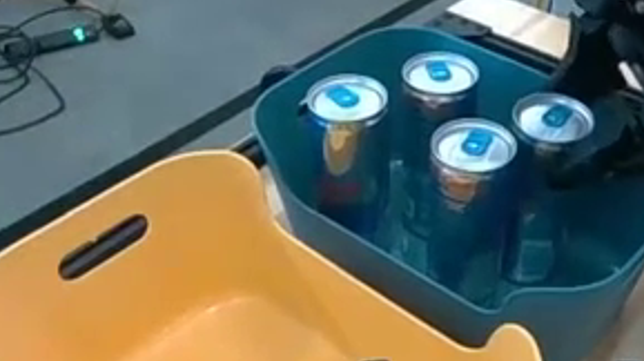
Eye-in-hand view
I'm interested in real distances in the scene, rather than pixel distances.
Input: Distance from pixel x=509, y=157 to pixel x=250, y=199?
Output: 0.166 metres
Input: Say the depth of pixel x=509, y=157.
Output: 0.433 metres
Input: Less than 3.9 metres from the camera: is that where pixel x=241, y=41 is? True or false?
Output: true
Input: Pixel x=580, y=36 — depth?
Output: 0.446 metres
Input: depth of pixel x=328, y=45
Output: 2.483 metres
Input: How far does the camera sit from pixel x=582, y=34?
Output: 0.444 metres
